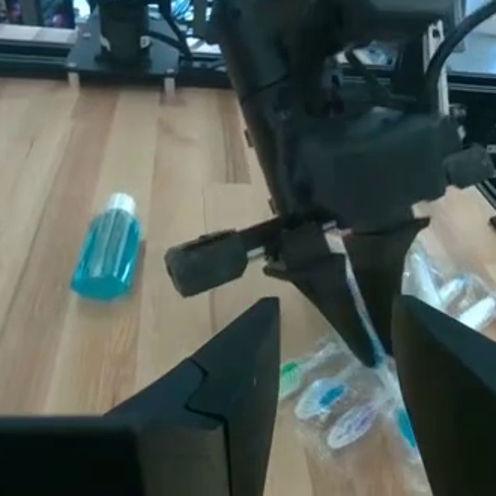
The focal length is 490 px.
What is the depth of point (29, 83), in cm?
54.4
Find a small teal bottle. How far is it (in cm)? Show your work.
Position in the image: (107, 248)
Edges: (84, 239), (138, 255)
Size in the image = √((138 − 84)² + (255 − 239)²) = 56 px
Actual size ≈ 3.7 cm
Depth = focal length × actual size ÷ size in the image = 490 × 3.7 ÷ 56 = 32.4 cm
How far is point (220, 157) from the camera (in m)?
0.47
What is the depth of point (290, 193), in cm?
24.0
